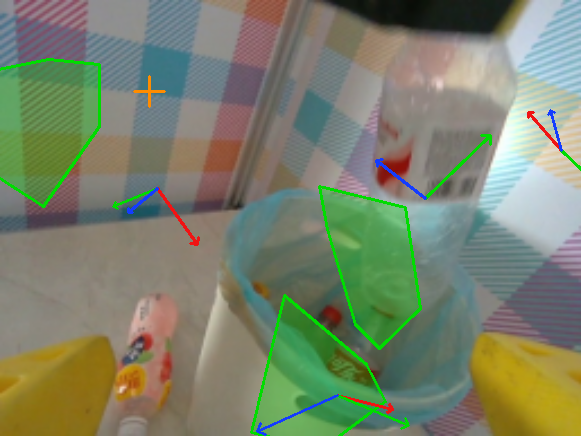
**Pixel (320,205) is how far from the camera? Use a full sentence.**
From where the picture was taken, pixel (320,205) is about 0.452 metres away.

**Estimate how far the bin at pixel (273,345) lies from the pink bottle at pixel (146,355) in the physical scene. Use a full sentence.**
The Euclidean distance from the pink bottle at pixel (146,355) to the bin at pixel (273,345) measures 0.275 metres.

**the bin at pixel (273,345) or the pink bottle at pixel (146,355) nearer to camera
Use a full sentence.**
From the camera's viewpoint, the closer of the bin at pixel (273,345) and the pink bottle at pixel (146,355) is the bin.

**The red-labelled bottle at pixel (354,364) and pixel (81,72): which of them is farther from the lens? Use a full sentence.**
Comparing pixel (81,72) and the red-labelled bottle at pixel (354,364), the more distant object is pixel (81,72).

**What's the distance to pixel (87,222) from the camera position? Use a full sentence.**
Seen from the camera, pixel (87,222) lies at a depth of 0.762 metres.

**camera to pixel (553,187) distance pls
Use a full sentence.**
The camera is separated from pixel (553,187) by 0.442 metres.

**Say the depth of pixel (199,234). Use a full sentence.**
From the viewpoint of this photo, pixel (199,234) is 0.781 metres away.

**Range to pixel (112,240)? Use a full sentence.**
In this image, the depth of pixel (112,240) is roughly 0.680 metres.

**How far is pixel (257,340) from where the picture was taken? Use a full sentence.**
Pixel (257,340) appears at a camera distance of 0.268 metres.

